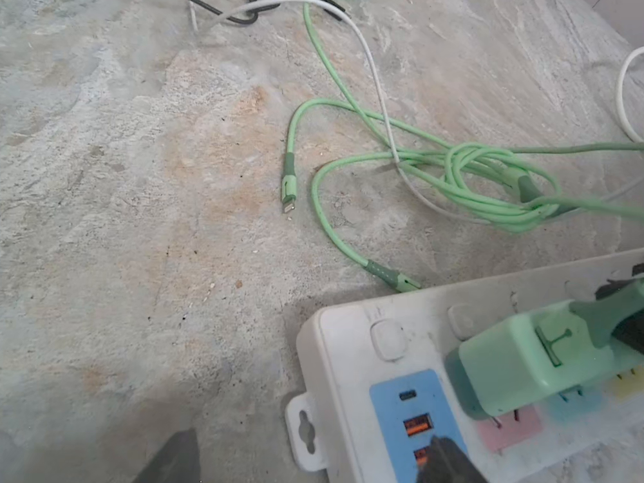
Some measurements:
One person says the white power strip near (346, 362) is left of the pale green plug near (517, 362) in the camera view; another says right. Which word did the correct person use: right or left? left
Is the pixel column number of the pale green plug near (517, 362) higher than that of the image's centre column? yes
